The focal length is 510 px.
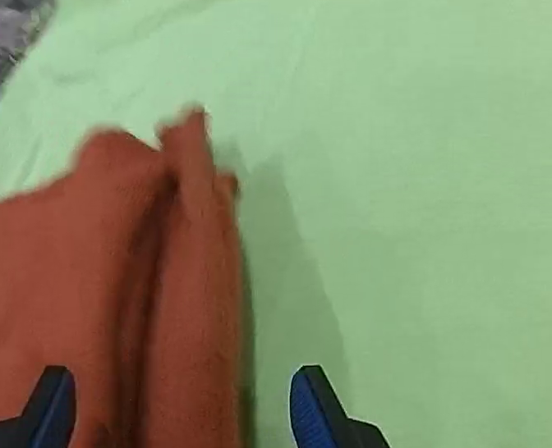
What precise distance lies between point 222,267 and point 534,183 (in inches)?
4.71

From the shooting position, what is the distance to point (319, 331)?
17.7cm

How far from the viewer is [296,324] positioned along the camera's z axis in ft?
0.603

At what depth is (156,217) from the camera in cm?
19.8

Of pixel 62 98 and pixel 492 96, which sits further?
pixel 62 98

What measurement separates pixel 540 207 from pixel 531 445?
0.266 ft

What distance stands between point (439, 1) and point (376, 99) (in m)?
0.077

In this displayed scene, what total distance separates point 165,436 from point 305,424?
0.053 metres

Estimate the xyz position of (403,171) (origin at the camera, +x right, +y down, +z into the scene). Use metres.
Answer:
(0.052, -0.021, 0.201)

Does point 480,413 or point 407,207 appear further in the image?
point 407,207

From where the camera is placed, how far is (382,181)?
0.665 ft

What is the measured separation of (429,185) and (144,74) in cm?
24.7

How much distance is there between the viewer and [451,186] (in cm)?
18.6

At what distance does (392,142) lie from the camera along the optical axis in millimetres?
212

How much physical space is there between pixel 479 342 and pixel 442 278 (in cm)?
2.7

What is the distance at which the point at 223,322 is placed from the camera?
168 millimetres

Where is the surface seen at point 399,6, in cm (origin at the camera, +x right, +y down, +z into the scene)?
(7.2, -11.9, 25.9)

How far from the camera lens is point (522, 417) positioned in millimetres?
127

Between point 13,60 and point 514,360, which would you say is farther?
point 13,60

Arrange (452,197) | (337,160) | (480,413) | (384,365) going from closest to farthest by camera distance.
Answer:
(480,413) < (384,365) < (452,197) < (337,160)

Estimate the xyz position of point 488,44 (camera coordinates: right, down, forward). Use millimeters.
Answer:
(103, -83, 215)

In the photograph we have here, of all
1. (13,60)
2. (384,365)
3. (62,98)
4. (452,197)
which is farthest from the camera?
(13,60)

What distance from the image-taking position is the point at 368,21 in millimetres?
264
